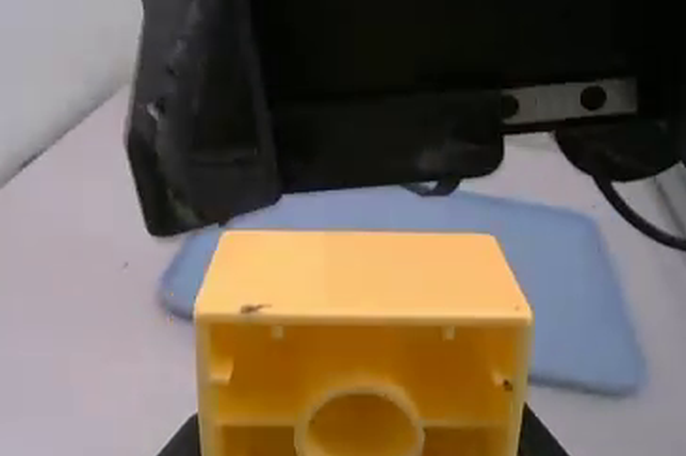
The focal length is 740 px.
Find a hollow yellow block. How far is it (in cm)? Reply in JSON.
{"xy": [364, 355], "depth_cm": 7.2}
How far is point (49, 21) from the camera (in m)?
0.774
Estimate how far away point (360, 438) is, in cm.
7.7
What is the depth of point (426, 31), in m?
0.164
